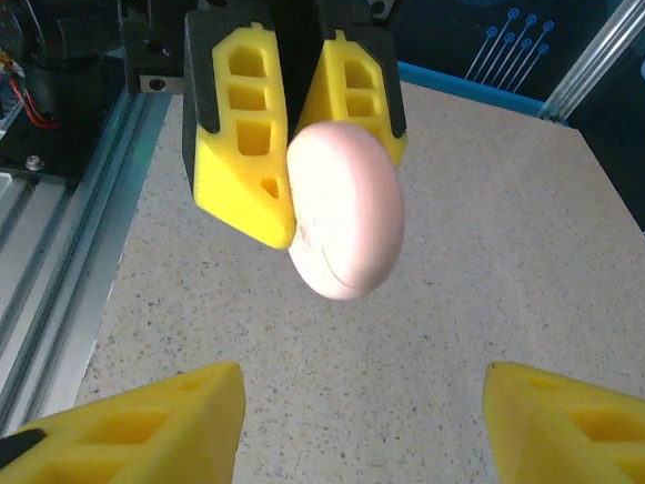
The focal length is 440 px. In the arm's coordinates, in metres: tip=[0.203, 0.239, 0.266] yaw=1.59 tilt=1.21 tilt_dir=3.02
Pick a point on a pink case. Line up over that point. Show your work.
Pink case: at (344, 212)
Spot straight below the gripper: below the image
Gap right in the image ≈ -0.008 m
Gap up in the image ≈ 0.037 m
Image right, in the arm's axes = (cos(yaw), sin(yaw)) = (cos(1.59), sin(1.59)) = (-0.019, 1.000)
Image up, in the arm's axes = (-sin(yaw), cos(yaw)) = (-1.000, -0.019)
Move = gap right * image right + gap up * image up = -0.008 * (-0.019, 1.000) + 0.037 * (-1.000, -0.019) = (-0.037, -0.009) m
New position = tip + move = (0.203, 0.239) + (-0.037, -0.009) = (0.166, 0.230) m
Distance to move = sqrt((-0.037)^2 + (-0.009)^2) = 0.038 m
Lined up before moving (within 0.02 m)? 0.038 >= 0.02, so no
